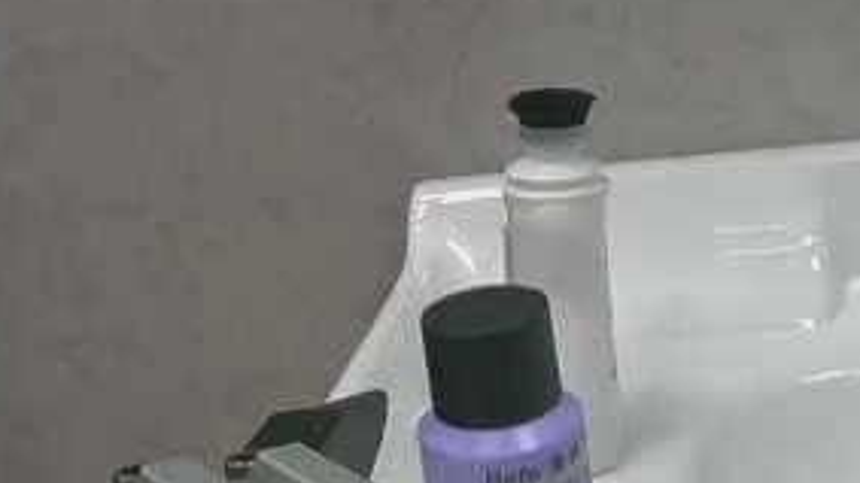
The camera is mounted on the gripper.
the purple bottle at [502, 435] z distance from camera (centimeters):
30
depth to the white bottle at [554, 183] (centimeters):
44
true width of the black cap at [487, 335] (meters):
0.03
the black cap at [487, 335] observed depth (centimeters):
30
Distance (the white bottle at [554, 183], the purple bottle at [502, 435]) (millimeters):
148
